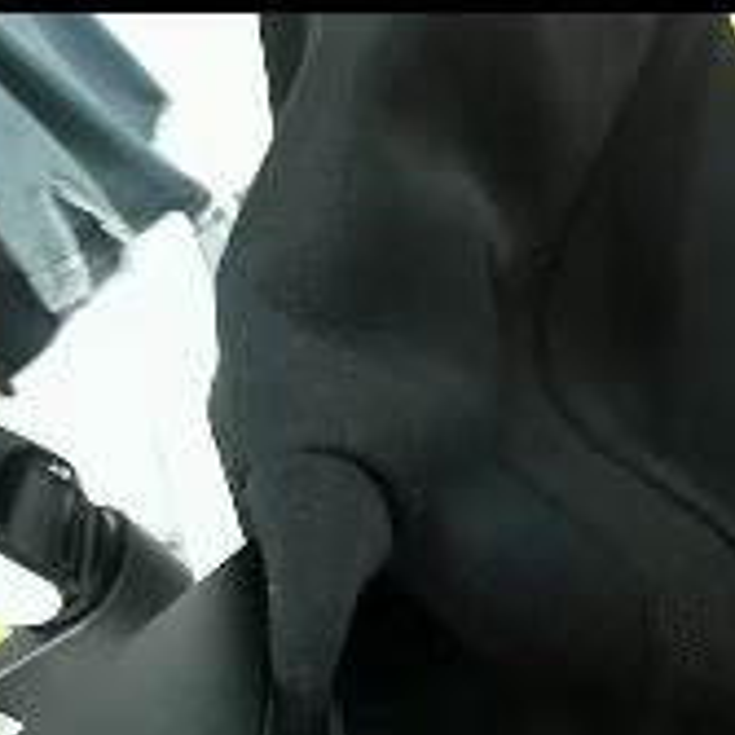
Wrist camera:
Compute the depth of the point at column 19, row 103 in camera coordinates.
It's roughly 115.9 centimetres from the lens.
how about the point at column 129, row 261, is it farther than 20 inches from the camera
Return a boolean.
true
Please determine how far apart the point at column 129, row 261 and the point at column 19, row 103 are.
The distance is about 22.8 centimetres.
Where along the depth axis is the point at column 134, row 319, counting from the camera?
103.2 centimetres or so.
